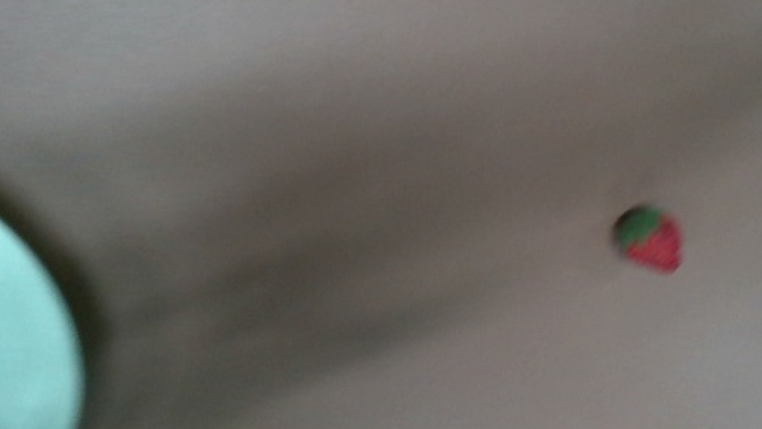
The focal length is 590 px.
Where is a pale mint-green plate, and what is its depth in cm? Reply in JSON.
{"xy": [6, 347], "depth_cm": 24.9}
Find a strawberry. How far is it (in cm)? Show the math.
Position in the image: (647, 231)
Opposite edges: (615, 225), (679, 246)
Size in the image = √((679 − 615)² + (246 − 225)²) = 67 px
Physical size ≈ 3.7 cm
Depth = focal length × physical size ÷ size in the image = 590 × 3.7 ÷ 67 = 32.6 cm
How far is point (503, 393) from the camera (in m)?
0.35
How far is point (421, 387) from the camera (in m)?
0.33
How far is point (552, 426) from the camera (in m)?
0.37
